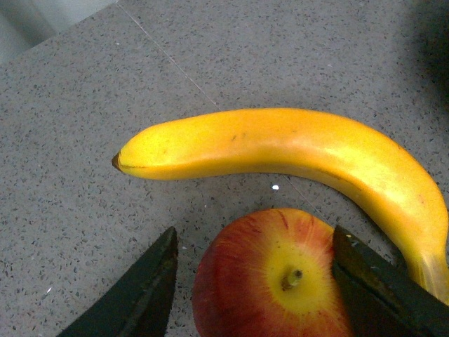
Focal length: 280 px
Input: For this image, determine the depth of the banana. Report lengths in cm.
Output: roughly 14.1 cm
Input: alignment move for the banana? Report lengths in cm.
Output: right 4.3 cm, then up 1.0 cm
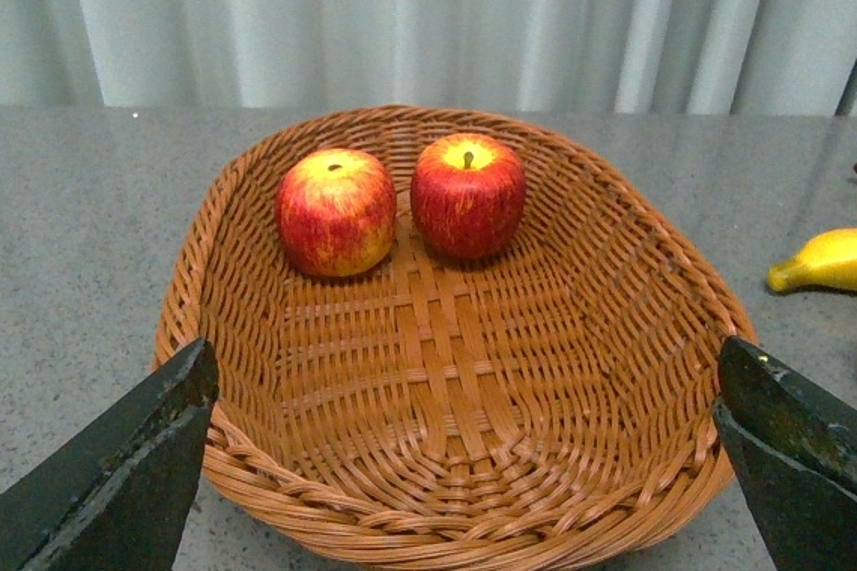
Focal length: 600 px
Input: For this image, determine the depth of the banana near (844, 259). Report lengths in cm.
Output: roughly 36.0 cm
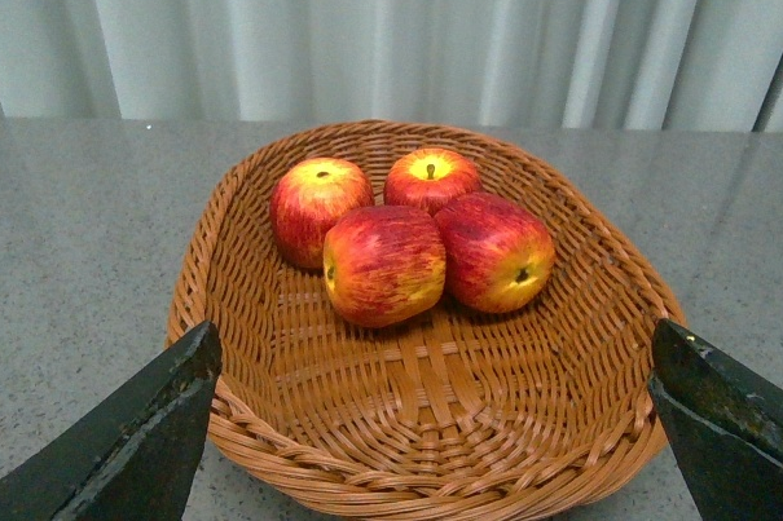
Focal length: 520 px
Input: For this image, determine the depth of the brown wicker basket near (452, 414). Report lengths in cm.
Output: roughly 25.0 cm
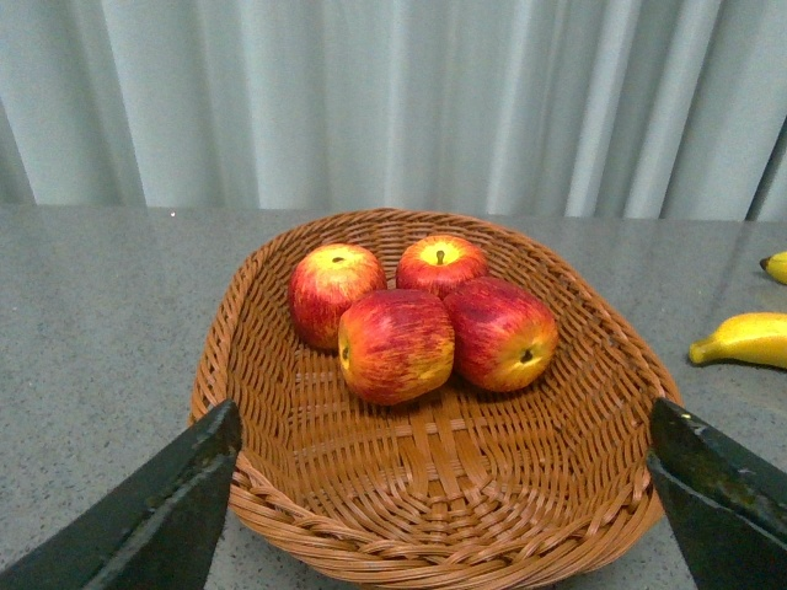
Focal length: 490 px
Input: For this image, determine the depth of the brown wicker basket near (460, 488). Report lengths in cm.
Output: roughly 25.1 cm
